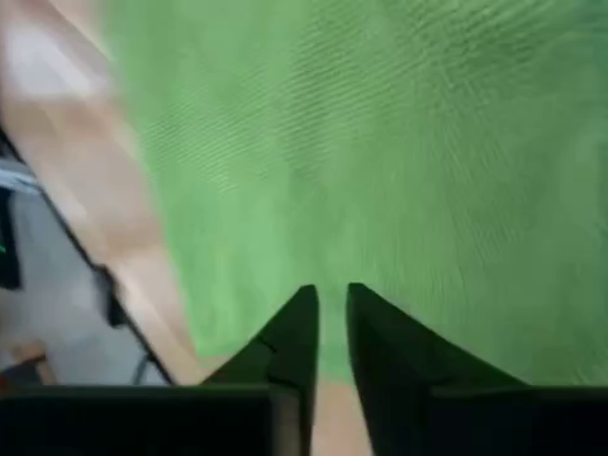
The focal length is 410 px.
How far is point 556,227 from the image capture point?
9.9cm

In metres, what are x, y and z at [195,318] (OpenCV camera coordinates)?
(-0.065, 0.054, 0.243)

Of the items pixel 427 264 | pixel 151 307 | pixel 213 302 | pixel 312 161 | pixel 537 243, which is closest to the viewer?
pixel 537 243

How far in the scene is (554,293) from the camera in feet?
0.34

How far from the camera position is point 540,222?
10.2 cm

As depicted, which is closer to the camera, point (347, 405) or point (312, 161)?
point (312, 161)

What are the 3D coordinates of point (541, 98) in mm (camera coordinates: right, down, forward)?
(54, -29, 94)

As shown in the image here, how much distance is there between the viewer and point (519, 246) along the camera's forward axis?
106mm

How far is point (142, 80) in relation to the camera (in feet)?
0.69

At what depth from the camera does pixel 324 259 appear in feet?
0.51

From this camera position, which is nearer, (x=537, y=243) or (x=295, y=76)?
(x=537, y=243)

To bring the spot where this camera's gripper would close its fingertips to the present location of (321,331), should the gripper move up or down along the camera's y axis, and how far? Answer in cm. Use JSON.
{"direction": "down", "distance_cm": 2.3}

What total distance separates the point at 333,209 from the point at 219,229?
0.07m

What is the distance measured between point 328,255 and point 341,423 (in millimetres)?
77

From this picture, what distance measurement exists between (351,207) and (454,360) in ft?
0.26

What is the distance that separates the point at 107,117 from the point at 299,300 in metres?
0.22

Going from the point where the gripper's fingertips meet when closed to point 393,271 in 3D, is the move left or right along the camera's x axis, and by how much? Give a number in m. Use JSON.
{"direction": "right", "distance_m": 0.022}

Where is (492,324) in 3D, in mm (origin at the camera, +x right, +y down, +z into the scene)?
(53, 27, 117)

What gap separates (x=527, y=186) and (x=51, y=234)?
0.46 m

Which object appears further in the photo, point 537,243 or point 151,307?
point 151,307

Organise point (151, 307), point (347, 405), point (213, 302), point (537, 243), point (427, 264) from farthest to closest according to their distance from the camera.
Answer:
1. point (151, 307)
2. point (213, 302)
3. point (347, 405)
4. point (427, 264)
5. point (537, 243)

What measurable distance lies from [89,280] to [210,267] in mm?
221

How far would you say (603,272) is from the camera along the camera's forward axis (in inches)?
3.76

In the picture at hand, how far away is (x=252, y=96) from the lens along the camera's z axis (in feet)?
0.52

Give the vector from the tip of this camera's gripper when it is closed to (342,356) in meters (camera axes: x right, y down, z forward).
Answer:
(0.008, 0.032, 0.054)

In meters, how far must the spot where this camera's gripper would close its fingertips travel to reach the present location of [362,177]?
0.04

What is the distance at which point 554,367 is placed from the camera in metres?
0.11
